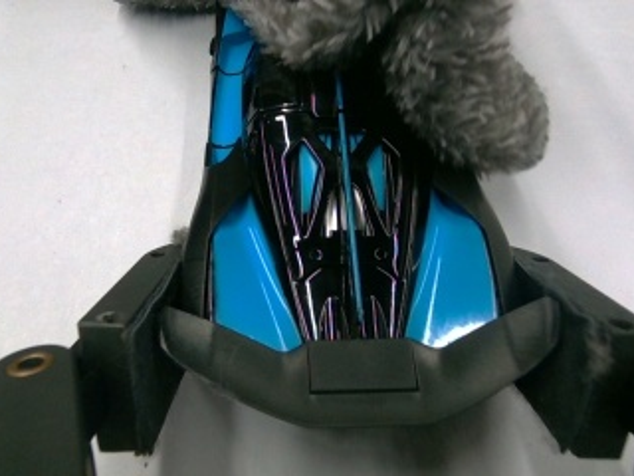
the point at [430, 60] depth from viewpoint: 3.5 inches
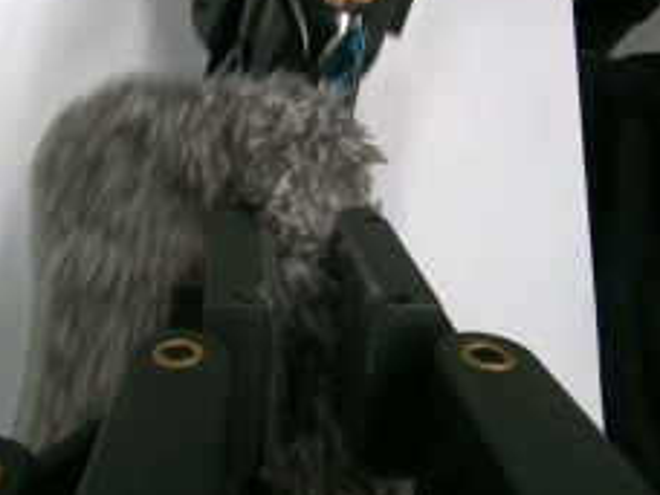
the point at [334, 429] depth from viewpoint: 3.5 inches
